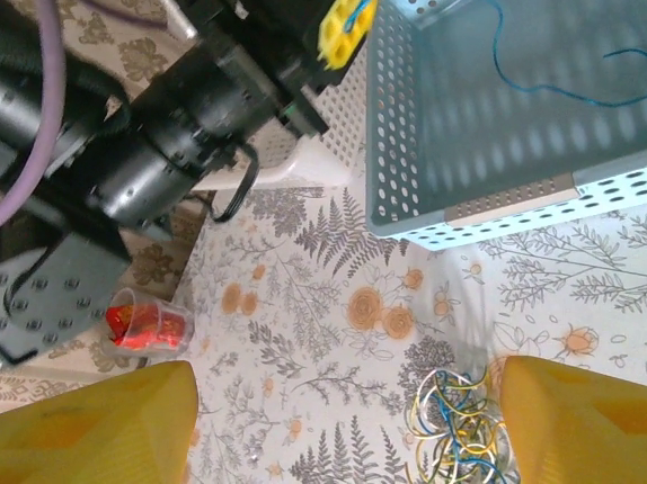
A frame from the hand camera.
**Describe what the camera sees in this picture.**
A black robot arm reaches in from the upper left over a surface covered with a floral and fern-patterned cloth. A grey-blue perforated basket with a blue strand inside sits at the upper right, and a tangle of blue, yellow and white wires lies near the bottom. A clear container with something red in it is at the left, and two yellow-orange gripper fingers show at the lower edges.

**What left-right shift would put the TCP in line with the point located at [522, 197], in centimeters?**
Right 10 centimetres.

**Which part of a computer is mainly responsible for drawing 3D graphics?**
The graphics card (GPU)

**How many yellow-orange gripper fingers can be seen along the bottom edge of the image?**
Two

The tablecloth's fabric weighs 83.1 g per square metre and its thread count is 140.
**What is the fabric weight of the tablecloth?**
83.1 g per square metre

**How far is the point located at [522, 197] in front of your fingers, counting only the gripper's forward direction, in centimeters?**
Approximately 16 centimetres.

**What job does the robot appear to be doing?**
It seems to be picking up tangled wires and putting them in a basket.

